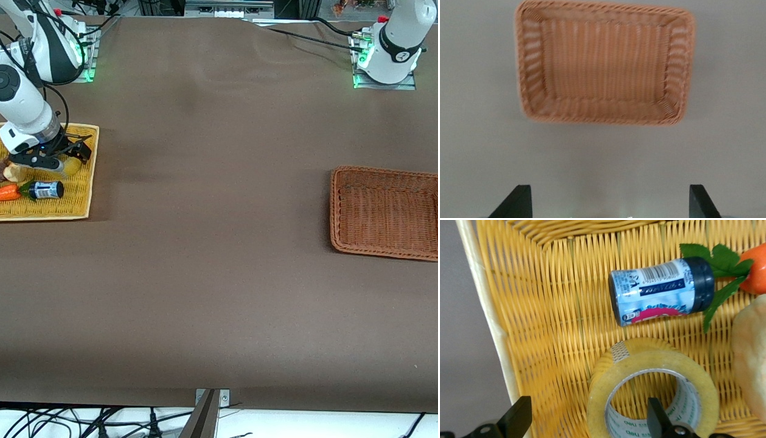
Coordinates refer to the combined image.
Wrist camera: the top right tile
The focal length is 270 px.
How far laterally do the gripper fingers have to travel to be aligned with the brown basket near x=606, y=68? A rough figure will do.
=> From here, 4 cm left.
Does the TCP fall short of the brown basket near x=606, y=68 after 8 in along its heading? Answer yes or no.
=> yes
